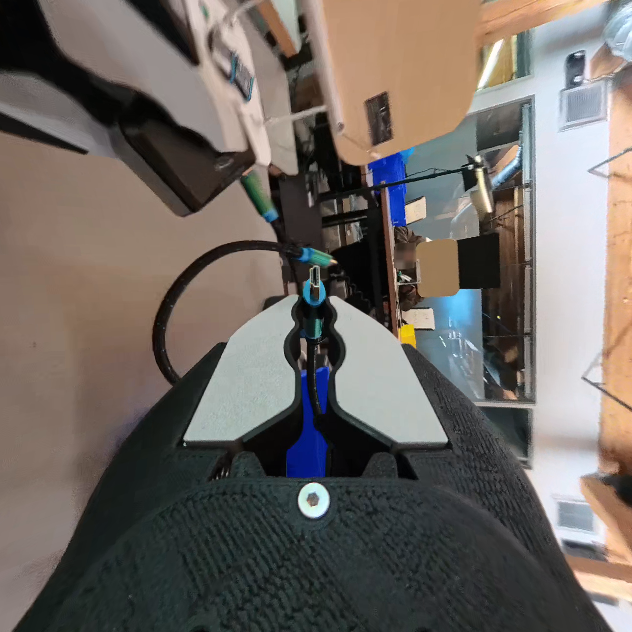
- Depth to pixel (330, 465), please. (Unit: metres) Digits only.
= 0.444
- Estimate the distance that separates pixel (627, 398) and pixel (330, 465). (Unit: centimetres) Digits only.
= 455.9
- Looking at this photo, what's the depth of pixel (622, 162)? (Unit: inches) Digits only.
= 109.6
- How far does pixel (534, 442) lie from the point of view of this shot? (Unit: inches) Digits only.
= 143.2
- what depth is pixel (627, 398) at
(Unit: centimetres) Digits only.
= 310.8
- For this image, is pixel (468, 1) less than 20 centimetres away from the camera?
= Nope
